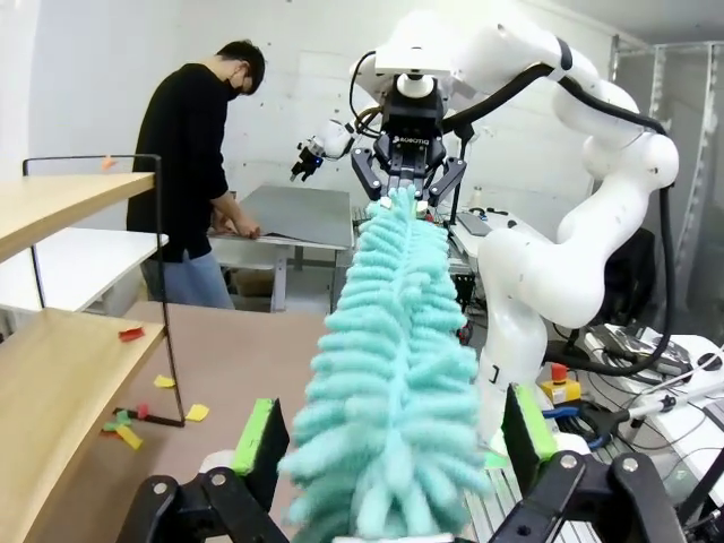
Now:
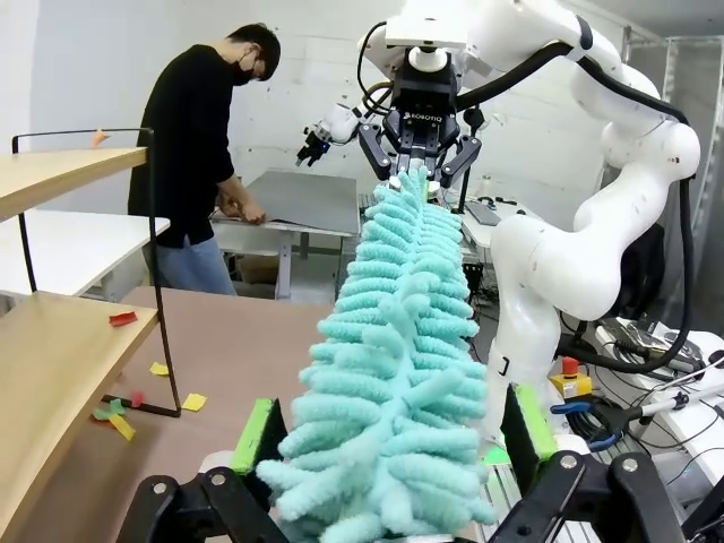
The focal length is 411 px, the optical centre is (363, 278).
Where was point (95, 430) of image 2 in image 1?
[102, 441]
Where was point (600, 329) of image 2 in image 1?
[588, 336]
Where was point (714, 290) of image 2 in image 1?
[706, 293]
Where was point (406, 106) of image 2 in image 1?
[395, 130]
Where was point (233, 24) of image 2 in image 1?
[222, 41]
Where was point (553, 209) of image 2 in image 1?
[543, 218]
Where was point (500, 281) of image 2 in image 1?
[488, 292]
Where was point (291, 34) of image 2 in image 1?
[283, 49]
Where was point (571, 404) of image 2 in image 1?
[560, 409]
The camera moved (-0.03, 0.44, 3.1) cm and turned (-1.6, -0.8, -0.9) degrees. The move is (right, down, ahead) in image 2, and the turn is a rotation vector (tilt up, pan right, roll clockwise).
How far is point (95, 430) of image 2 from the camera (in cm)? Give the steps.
Match in image 1: (102, 441)
Lens distortion: too large to triangulate
Depth ≈ 42.8 cm
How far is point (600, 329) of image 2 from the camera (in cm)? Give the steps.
Match in image 1: (588, 336)
Lens distortion: too large to triangulate
Depth ≈ 93.3 cm
